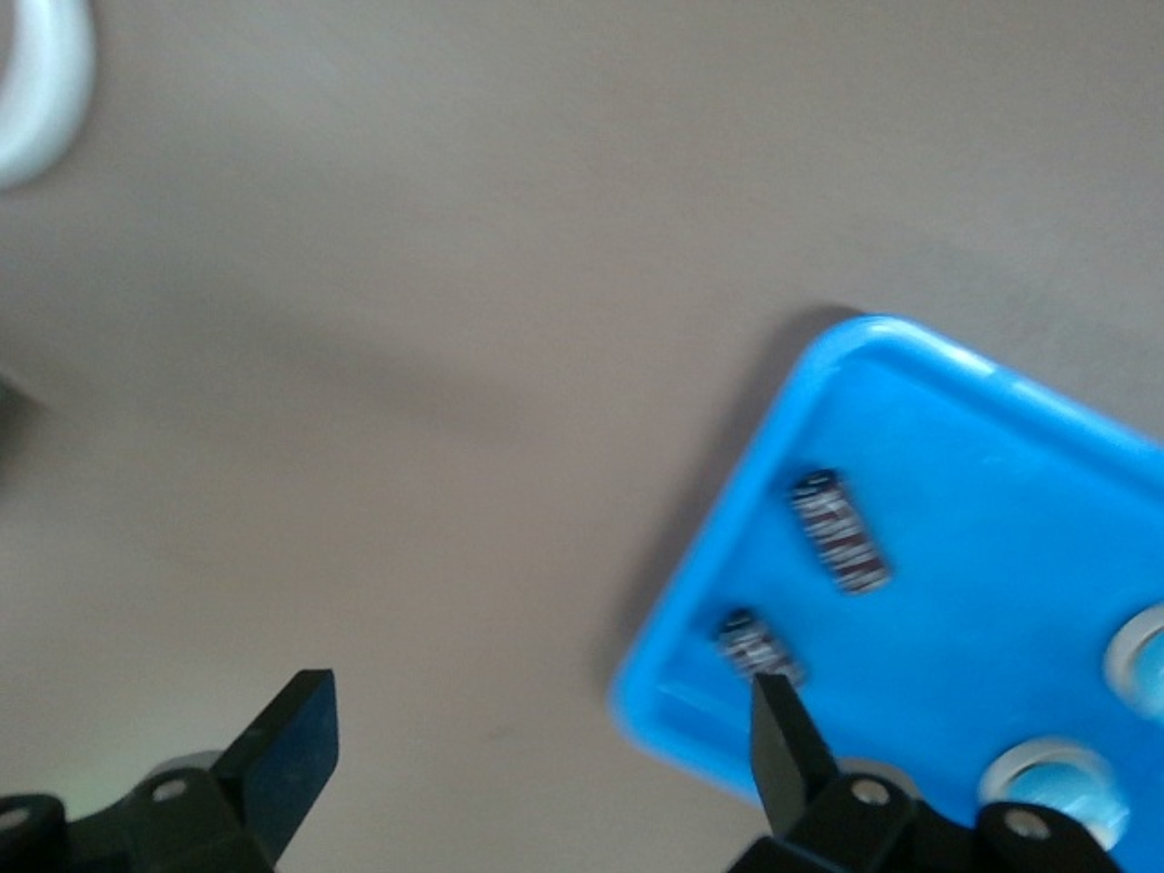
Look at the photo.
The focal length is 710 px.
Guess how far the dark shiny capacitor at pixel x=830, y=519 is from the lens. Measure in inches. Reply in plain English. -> The dark shiny capacitor at pixel x=830, y=519 is at a depth of 13.8in.
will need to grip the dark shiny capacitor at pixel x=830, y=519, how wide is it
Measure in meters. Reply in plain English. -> A gripper closing on the dark shiny capacitor at pixel x=830, y=519 needs an opening of about 0.026m.
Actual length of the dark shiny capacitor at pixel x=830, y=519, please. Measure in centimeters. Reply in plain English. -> At its longest, the dark shiny capacitor at pixel x=830, y=519 measures roughly 6.8cm.
